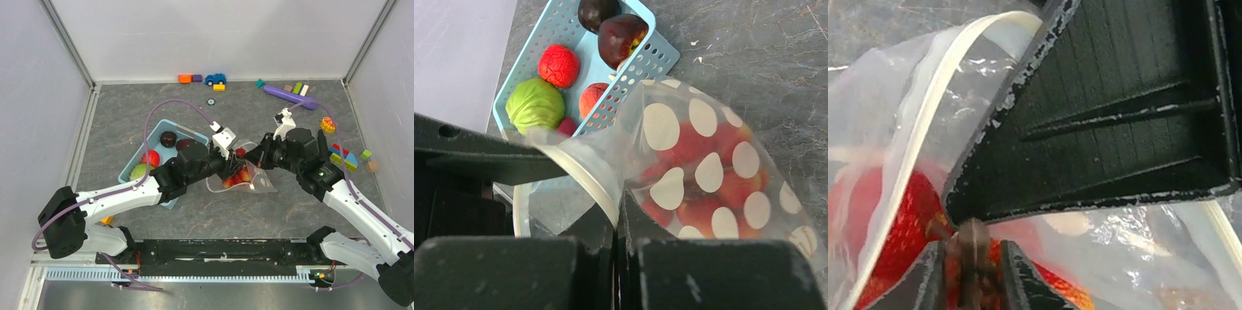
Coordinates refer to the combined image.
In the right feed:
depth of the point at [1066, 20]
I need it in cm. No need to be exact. 12 cm
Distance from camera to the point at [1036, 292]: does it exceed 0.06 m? yep
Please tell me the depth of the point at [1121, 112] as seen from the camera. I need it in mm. 127 mm
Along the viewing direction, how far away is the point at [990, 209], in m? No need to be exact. 0.14 m
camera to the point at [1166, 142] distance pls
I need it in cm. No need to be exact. 13 cm
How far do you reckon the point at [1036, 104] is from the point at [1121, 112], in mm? 21 mm
